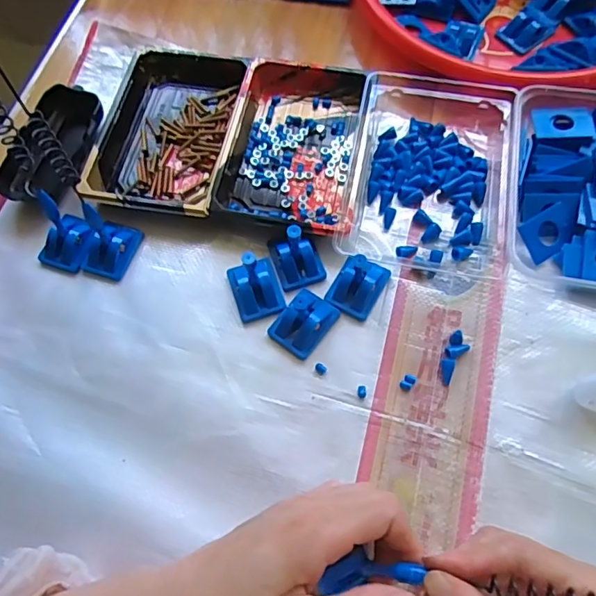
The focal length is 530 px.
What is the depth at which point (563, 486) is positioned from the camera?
0.325 meters

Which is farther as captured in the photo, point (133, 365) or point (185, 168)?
point (185, 168)

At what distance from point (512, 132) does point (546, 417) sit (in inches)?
8.37

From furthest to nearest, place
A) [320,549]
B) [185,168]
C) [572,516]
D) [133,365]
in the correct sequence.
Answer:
[185,168], [133,365], [572,516], [320,549]

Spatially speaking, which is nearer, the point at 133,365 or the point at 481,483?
the point at 481,483

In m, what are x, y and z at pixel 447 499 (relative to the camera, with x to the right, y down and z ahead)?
(0.091, 0.123, 0.325)

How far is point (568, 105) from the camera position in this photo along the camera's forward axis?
412 millimetres

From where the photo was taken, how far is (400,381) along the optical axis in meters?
0.358

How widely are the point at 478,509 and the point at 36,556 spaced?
0.823 feet

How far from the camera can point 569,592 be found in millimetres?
239

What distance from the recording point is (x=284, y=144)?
444 mm

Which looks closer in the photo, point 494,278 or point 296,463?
point 296,463

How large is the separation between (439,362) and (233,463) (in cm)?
15.2

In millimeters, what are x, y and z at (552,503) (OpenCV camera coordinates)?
(154, 125, 322)

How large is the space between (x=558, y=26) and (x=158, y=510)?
523mm

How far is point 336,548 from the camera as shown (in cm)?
25.6

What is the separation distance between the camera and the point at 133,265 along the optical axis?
41.0cm

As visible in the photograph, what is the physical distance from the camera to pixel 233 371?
36.8 cm

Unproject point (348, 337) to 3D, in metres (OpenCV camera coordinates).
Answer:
(0.036, 0.028, 0.374)

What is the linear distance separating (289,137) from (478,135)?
158 mm

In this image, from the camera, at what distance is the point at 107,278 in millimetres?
407

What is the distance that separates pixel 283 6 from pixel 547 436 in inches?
18.14

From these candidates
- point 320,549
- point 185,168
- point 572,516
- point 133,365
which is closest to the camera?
point 320,549
